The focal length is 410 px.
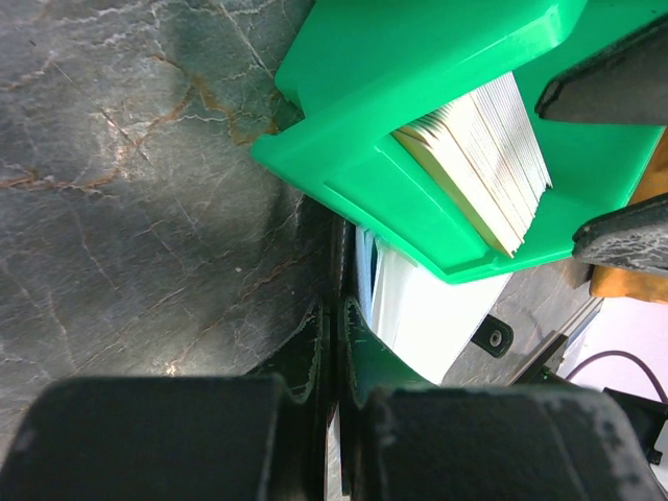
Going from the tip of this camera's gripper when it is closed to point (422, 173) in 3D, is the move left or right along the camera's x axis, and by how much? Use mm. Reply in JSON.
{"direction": "right", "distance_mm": 24}

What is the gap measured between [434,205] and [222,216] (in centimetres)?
6.6

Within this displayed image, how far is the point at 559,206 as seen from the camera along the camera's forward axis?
0.523 ft

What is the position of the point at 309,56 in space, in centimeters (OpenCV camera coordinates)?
(-0.9, -5.4, 11.2)

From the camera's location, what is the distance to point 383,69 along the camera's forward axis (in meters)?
0.088

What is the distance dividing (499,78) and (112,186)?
103 mm

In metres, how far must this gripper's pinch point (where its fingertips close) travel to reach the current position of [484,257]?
0.064

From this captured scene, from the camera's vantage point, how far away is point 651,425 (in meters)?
0.395

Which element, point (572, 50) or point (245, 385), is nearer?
point (245, 385)

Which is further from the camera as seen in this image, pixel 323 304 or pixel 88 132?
pixel 323 304

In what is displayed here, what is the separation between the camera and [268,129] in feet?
0.417

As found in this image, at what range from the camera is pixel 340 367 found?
86 millimetres

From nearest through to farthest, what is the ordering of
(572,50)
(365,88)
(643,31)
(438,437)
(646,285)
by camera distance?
(438,437), (365,88), (643,31), (572,50), (646,285)

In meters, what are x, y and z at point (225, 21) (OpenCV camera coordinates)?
(-0.030, -0.060, 0.106)

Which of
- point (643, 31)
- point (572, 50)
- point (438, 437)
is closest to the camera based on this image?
point (438, 437)

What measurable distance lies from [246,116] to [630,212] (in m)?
0.103

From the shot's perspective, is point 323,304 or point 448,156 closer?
point 448,156

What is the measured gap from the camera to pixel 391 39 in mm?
91

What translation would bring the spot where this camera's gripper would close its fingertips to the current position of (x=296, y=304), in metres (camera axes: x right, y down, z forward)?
(-0.015, 0.002, 0.016)

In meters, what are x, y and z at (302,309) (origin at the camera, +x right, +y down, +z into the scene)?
(-0.016, 0.024, 0.168)

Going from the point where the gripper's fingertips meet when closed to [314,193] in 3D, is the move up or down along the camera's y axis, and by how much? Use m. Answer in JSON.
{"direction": "up", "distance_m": 0.035}

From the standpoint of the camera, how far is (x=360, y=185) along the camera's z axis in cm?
10.8

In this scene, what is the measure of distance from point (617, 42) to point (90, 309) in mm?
164

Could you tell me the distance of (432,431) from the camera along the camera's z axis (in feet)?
0.101

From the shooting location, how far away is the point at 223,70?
0.111 m

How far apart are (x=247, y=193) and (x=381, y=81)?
6.1 cm
